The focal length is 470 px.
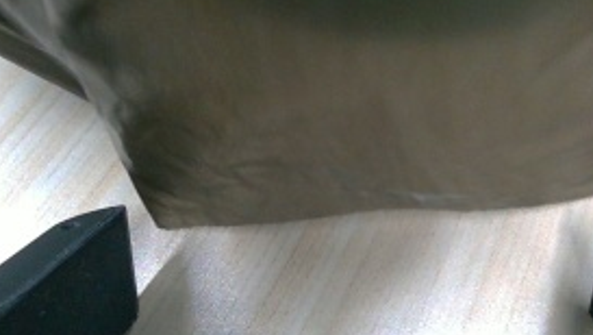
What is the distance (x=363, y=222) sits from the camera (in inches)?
3.88

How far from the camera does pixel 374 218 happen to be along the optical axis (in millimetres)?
99

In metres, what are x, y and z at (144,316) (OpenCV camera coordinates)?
(-0.031, 0.030, 0.096)

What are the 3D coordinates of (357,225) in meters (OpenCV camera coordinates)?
(0.013, 0.012, 0.100)

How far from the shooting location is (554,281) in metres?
0.096

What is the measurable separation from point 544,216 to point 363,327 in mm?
48

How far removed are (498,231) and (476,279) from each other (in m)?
0.013

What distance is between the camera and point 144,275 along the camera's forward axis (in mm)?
100

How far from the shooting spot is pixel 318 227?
9.7 centimetres

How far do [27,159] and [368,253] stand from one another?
8.4 cm

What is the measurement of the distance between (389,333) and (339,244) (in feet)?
0.070

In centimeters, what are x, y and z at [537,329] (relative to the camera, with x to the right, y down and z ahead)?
(4.9, 3.3, 9.1)

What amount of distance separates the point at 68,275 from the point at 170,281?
36 millimetres

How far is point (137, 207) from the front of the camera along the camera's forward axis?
105mm

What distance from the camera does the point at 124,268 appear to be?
0.080 meters

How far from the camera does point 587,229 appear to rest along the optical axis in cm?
10.0

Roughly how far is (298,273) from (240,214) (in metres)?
0.018

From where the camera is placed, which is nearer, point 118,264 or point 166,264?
point 118,264

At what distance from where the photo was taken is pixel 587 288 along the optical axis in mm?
95
